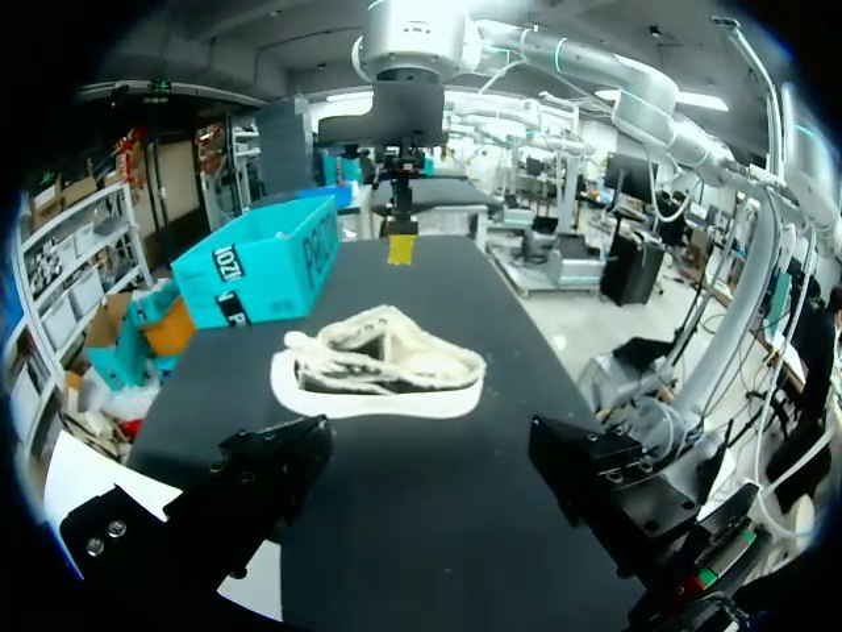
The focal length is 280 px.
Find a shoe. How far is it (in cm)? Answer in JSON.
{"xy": [440, 387], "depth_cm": 29.1}
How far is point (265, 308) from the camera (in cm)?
45.1
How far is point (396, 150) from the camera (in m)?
0.21
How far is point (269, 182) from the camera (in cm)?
138.1
